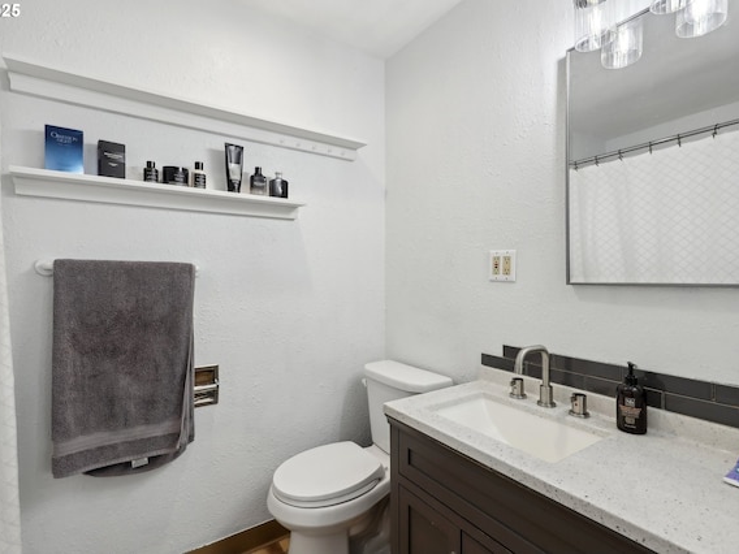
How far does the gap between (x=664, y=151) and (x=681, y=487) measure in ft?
2.78

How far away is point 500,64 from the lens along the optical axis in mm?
1478

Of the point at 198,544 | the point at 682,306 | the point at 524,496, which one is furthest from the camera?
the point at 198,544

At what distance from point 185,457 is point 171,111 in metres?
1.43

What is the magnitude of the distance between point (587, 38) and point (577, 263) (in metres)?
0.70

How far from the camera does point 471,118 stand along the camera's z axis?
1598 millimetres

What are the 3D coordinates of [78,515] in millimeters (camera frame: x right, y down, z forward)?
(-1061, 873, 1394)

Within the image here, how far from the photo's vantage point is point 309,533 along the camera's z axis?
1.36 metres

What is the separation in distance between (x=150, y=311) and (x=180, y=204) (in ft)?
1.46

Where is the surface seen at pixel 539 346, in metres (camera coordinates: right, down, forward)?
(0.54, 0.22, 1.18)

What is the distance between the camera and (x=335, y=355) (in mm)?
1948

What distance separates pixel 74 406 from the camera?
1.33 meters

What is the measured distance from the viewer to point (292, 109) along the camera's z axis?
183cm

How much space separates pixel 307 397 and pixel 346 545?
0.65 meters

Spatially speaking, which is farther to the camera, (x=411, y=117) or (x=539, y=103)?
(x=411, y=117)

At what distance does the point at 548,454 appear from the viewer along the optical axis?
1.14 m

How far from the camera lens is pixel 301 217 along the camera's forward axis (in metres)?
1.85

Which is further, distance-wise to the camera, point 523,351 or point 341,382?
point 341,382

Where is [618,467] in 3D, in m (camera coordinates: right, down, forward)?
(0.57, 0.43, 0.84)

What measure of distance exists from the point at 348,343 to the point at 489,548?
3.91 feet

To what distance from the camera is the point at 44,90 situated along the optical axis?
1323mm

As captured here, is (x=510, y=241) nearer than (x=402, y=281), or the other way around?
(x=510, y=241)

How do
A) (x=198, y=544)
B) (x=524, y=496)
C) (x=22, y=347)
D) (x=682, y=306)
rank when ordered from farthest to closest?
(x=198, y=544), (x=22, y=347), (x=682, y=306), (x=524, y=496)
